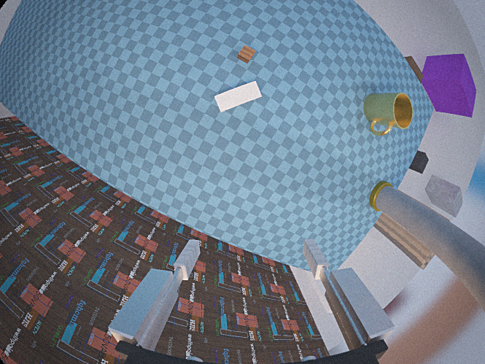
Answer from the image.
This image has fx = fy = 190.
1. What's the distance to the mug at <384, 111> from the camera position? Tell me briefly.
Looking through the camera, the mug at <384, 111> is about 29.5 cm away.
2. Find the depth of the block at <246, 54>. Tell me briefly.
The block at <246, 54> has a depth from the camera of 28.1 cm.
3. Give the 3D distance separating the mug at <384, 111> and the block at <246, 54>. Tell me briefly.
The straight-line distance between the mug at <384, 111> and the block at <246, 54> is 29.7 cm.
